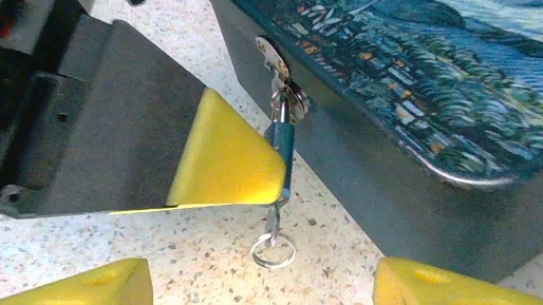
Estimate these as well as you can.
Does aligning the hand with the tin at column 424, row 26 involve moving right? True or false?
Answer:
true
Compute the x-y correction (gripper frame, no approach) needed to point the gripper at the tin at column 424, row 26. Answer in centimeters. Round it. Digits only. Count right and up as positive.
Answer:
[5, 4]
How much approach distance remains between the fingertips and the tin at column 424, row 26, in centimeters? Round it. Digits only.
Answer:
6
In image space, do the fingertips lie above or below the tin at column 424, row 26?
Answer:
below
